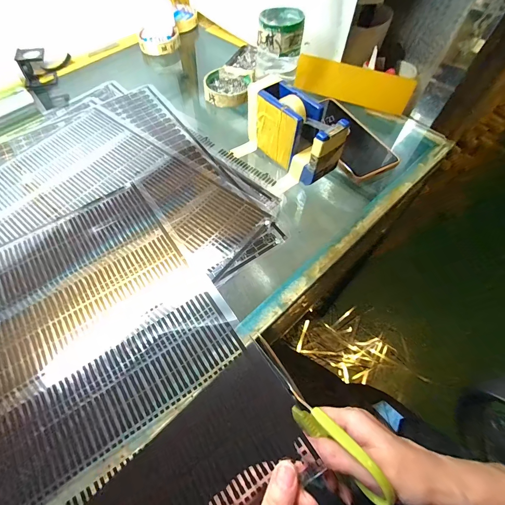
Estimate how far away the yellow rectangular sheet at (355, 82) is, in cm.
46.8
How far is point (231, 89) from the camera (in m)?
0.485
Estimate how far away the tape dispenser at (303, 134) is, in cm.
38.1
